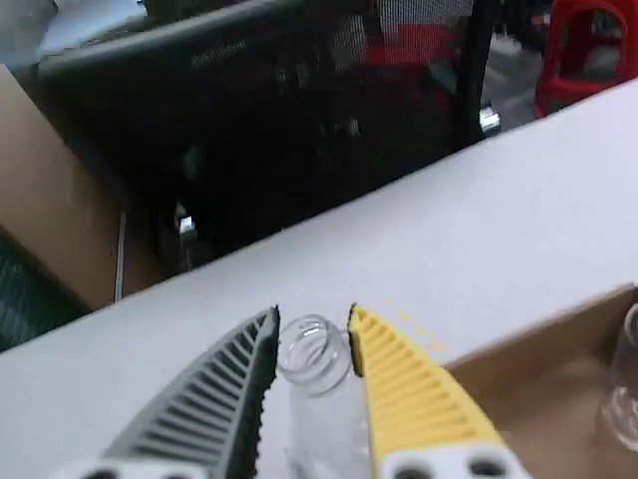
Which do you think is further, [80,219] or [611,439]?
[80,219]

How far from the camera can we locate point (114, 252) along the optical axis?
1.499m

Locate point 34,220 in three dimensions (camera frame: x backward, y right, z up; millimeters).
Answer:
(-1162, -735, 54)

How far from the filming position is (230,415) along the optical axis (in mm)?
92

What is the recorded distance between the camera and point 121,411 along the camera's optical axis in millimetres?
377

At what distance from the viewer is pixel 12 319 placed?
3.276 ft

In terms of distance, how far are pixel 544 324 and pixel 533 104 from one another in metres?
1.768

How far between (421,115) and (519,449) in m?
0.498

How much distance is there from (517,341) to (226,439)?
23.4 centimetres

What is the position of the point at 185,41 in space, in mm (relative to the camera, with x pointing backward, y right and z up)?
(-414, -123, 182)

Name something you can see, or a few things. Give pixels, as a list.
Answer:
- bottle (316, 370)

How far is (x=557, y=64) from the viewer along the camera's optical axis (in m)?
1.717

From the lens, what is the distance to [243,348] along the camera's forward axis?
0.112 metres

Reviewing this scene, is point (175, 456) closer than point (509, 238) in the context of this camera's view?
Yes

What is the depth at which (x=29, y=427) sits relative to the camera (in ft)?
1.276

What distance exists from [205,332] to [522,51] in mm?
2208

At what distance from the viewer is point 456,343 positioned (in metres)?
0.336

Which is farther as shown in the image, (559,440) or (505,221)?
(505,221)
